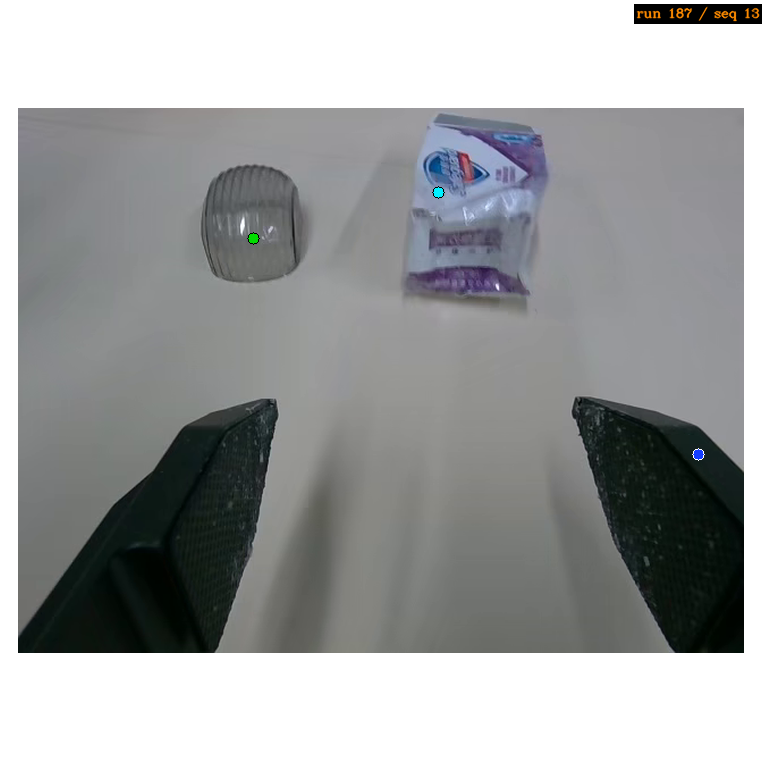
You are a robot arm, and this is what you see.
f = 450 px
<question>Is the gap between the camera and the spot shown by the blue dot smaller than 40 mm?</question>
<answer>No</answer>
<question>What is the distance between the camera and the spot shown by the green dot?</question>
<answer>195 mm</answer>
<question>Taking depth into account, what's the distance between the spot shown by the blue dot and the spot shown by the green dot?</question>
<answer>182 mm</answer>
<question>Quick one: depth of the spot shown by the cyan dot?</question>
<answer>187 mm</answer>
